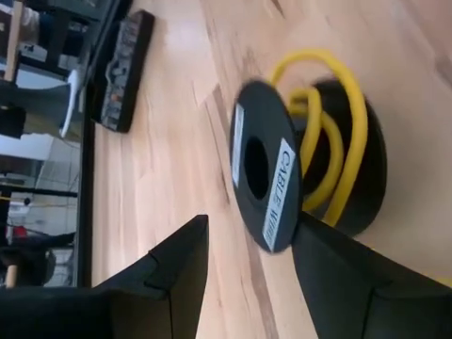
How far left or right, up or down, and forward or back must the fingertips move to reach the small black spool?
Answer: right: 0.005 meters, then up: 0.015 meters, then back: 0.001 meters
